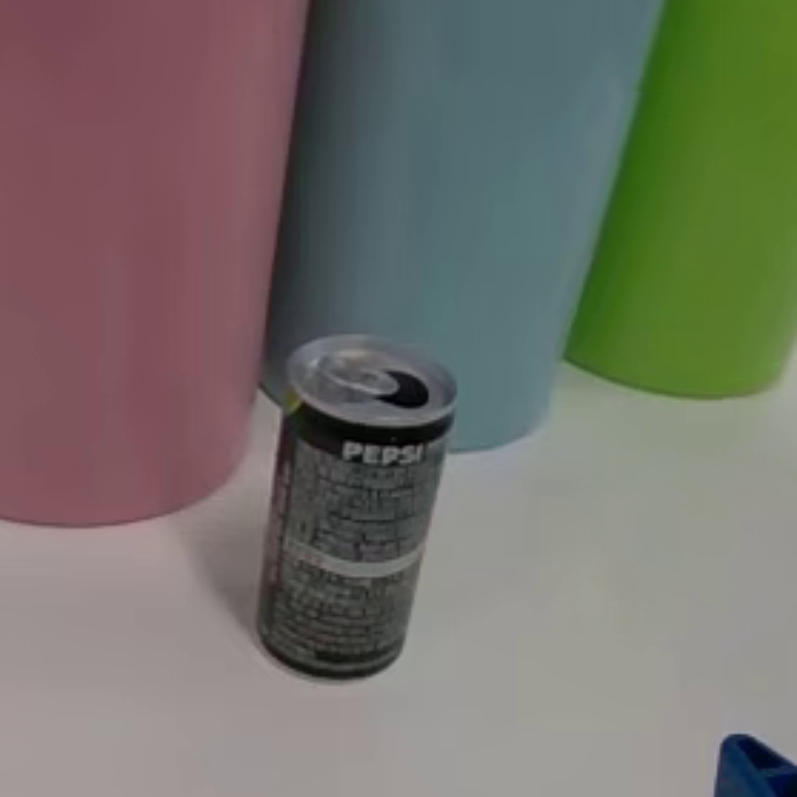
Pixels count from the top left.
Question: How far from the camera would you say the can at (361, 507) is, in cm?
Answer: 33.5 cm.

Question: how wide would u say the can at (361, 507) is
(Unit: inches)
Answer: Probably around 1.9 in.

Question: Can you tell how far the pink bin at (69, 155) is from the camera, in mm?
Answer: It's about 352 mm away.

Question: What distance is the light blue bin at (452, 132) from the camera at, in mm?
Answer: Depth: 425 mm.

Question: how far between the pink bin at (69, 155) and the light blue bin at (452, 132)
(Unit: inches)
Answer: Looks like 6.0 in.

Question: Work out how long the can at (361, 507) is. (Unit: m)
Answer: It's about 0.110 m long.

